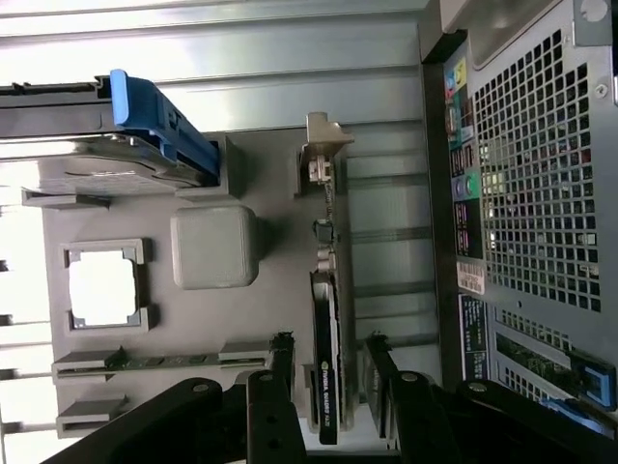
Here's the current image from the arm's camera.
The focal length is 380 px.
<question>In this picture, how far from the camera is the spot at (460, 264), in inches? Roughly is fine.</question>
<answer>10 inches</answer>
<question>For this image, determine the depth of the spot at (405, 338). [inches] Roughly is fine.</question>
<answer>11 inches</answer>
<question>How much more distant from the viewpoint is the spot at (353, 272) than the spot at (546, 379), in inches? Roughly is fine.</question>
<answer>4 inches</answer>
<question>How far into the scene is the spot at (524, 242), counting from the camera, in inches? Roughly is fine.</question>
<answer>7 inches</answer>
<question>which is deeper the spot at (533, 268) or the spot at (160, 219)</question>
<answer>the spot at (160, 219)</answer>
